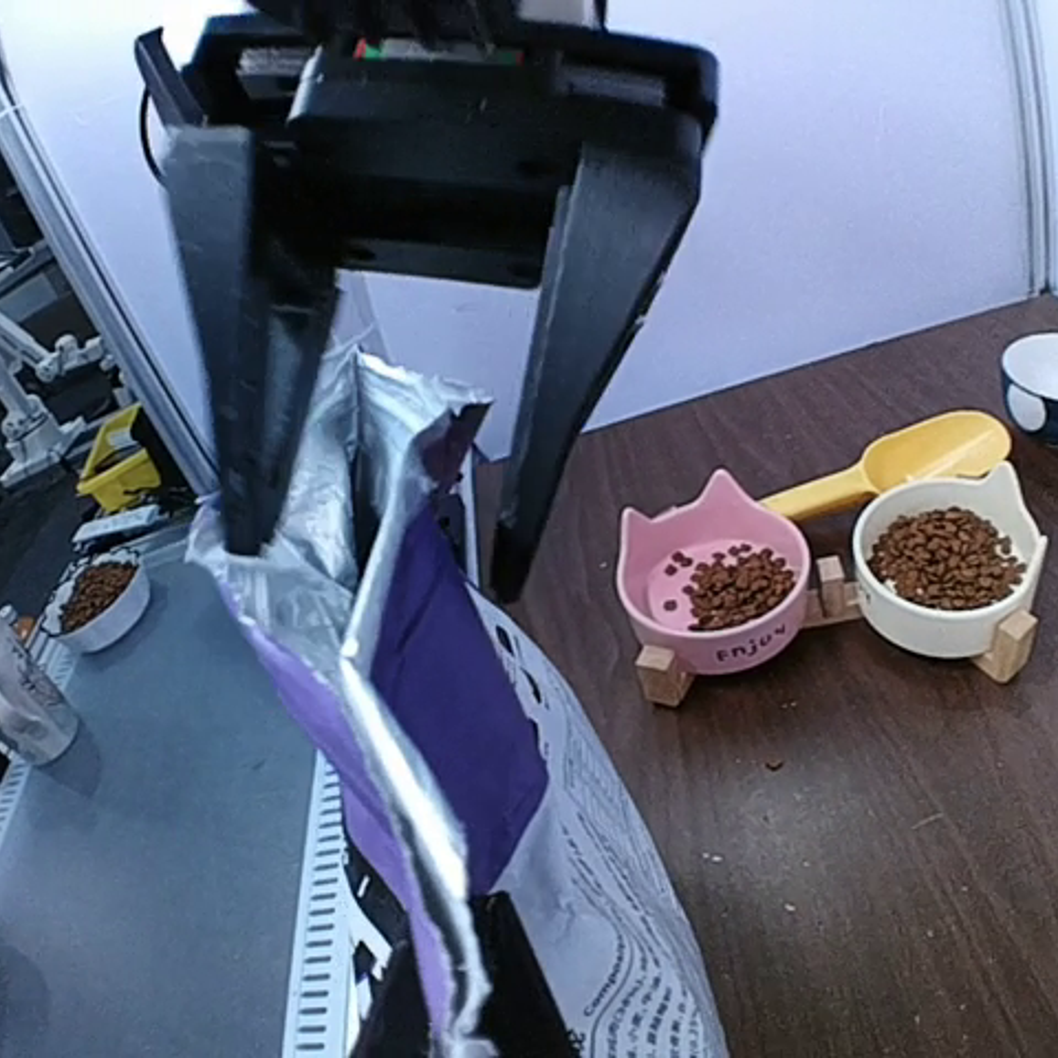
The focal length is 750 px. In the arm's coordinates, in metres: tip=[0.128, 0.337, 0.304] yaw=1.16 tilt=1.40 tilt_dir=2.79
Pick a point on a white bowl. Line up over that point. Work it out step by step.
White bowl: at (937, 633)
Where the gripper would land: (463, 924)
Gap right in the picture ≈ 0.211 m
Gap up in the picture ≈ 0.224 m
Picture right, in the arm's axes = (cos(yaw), sin(yaw)) = (cos(1.16), sin(1.16)) = (0.399, 0.917)
Picture up, in the arm's axes = (-sin(yaw), cos(yaw)) = (-0.917, 0.399)
Move = gap right × picture right + gap up × picture up = 0.211 × (0.399, 0.917) + 0.224 × (-0.917, 0.399) = (-0.121, 0.283) m
Target = tip + move = (0.128, 0.337) + (-0.121, 0.283) = (0.007, 0.620) m
Distance to move = √((-0.121)² + 0.283²) = 0.308 m
Already lined up (within 0.02 m)? 0.308 ≥ 0.02, so no
